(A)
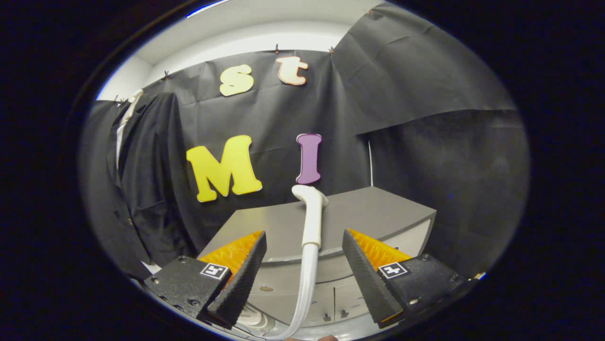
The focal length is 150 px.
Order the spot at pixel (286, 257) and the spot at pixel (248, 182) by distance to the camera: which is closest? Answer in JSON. {"estimate": "spot at pixel (286, 257)"}
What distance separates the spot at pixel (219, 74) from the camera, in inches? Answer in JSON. {"estimate_in": 24.0}
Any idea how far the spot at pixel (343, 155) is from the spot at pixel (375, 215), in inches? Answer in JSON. {"estimate_in": 20.5}
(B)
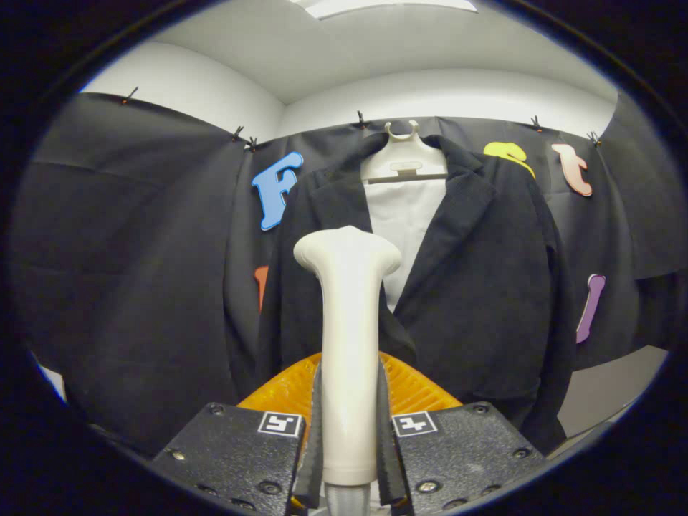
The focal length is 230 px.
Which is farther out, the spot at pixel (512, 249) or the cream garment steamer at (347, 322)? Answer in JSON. {"estimate": "spot at pixel (512, 249)"}
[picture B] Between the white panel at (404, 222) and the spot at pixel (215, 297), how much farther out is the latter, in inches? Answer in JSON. {"estimate_in": 19.3}
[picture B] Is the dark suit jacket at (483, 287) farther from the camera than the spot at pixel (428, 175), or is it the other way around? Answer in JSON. {"estimate": "spot at pixel (428, 175)"}
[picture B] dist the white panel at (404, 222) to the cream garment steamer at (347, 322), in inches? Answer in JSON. {"estimate_in": 8.0}
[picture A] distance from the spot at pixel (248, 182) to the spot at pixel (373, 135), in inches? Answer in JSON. {"estimate_in": 26.6}
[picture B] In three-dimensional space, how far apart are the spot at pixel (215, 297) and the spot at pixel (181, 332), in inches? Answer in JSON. {"estimate_in": 8.7}
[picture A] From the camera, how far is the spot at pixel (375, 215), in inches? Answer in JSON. {"estimate_in": 12.4}
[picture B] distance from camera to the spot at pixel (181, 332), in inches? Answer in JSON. {"estimate_in": 23.6}
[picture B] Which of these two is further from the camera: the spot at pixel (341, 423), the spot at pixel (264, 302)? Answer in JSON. {"estimate": "spot at pixel (264, 302)"}
